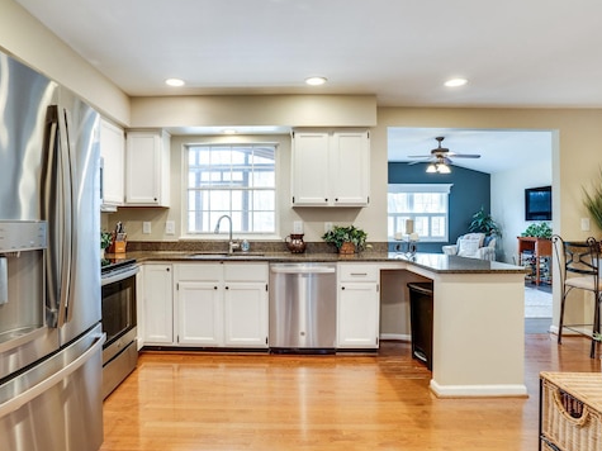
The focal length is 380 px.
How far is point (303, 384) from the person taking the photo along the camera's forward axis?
113 inches

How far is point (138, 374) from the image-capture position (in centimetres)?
300

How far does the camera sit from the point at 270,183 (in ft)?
13.6

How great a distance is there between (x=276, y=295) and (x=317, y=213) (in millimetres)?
1049

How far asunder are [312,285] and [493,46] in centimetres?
233

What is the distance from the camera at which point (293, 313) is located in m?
3.51

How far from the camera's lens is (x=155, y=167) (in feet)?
12.3

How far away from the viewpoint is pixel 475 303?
2.78 metres

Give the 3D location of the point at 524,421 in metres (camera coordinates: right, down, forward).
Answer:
(1.37, 1.21, 2.45)

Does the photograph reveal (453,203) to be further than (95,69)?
Yes

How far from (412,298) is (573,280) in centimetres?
181

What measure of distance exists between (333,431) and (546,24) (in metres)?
2.84

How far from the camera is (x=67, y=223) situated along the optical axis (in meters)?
1.51

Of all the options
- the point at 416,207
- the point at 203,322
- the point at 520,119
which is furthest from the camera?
the point at 416,207

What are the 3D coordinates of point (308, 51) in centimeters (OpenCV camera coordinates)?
(5, -126, 274)

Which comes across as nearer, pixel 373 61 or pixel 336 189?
pixel 373 61

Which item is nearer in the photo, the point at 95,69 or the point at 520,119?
the point at 95,69

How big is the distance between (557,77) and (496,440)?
9.82 ft

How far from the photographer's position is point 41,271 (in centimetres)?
139

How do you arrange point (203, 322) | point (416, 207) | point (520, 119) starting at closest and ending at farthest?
point (203, 322) → point (520, 119) → point (416, 207)

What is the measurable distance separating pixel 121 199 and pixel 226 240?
115 cm

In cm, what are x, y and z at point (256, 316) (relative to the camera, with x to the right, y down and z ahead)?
(-42, 85, 350)

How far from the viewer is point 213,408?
2456 mm
